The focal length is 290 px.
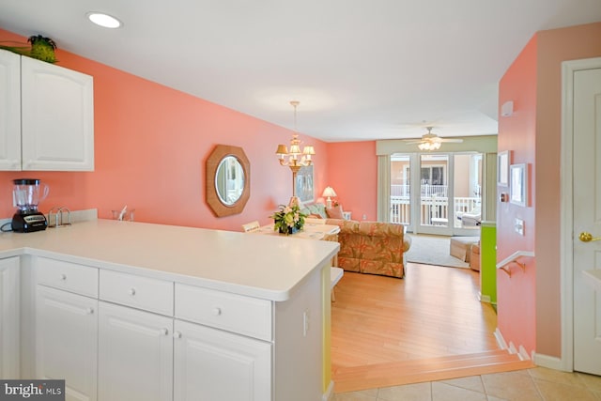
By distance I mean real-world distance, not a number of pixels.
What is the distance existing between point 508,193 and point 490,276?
179cm

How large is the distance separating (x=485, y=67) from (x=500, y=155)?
0.83 m

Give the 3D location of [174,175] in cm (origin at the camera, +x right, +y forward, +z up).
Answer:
(-141, 328, 28)

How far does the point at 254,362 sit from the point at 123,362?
73cm

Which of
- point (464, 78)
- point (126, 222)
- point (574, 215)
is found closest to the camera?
point (574, 215)

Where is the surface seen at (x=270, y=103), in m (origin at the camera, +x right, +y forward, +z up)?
(-0.40, 3.95, 1.30)

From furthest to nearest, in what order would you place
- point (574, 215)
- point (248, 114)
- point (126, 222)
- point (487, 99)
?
point (248, 114), point (487, 99), point (126, 222), point (574, 215)

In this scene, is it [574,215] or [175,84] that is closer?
[574,215]

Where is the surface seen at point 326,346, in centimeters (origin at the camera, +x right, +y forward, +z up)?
(15, 171, -85)

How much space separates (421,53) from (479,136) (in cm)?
568

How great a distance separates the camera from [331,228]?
407cm

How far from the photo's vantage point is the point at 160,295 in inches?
50.3

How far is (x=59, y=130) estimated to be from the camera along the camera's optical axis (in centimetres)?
202

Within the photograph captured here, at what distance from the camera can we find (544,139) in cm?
200

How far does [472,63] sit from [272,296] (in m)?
2.75

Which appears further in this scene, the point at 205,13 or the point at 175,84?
the point at 175,84

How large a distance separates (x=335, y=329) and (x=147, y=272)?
2.35 metres

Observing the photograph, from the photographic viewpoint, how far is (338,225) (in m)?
4.72

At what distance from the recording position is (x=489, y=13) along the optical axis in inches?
71.2

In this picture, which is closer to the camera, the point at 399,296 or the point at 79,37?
the point at 79,37

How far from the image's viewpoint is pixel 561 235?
1.98 meters

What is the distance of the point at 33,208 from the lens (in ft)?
6.89

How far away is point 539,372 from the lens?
1966 mm
